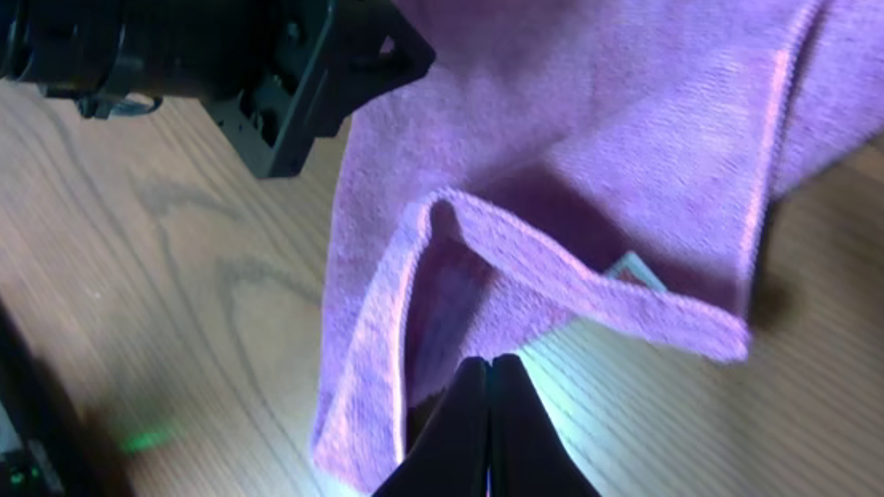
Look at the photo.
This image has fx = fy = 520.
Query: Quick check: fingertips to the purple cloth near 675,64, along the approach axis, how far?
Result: 152 millimetres.
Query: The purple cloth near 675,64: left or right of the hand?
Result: My answer: right.
